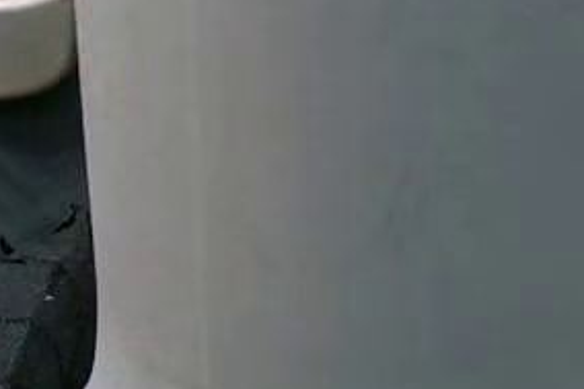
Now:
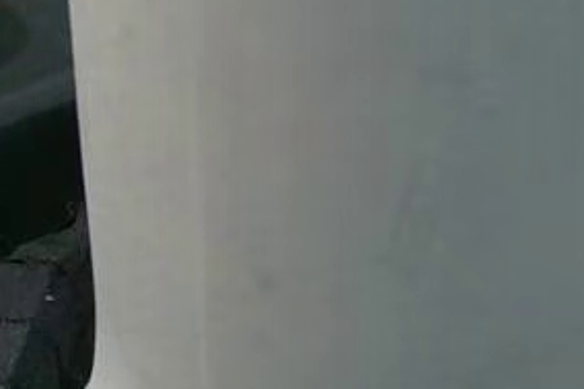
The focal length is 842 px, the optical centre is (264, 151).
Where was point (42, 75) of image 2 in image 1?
hidden
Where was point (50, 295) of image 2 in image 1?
on the gripper
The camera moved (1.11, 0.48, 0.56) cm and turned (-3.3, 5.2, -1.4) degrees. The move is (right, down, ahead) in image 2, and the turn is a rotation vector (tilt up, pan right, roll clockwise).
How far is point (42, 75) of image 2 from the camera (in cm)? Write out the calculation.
Match in image 1: hidden, so can't triangulate
Estimated depth: about 26.2 cm
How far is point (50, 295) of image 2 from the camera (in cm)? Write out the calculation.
Match in image 1: it moves with the camera, so can't triangulate
Estimated depth: about 7.5 cm
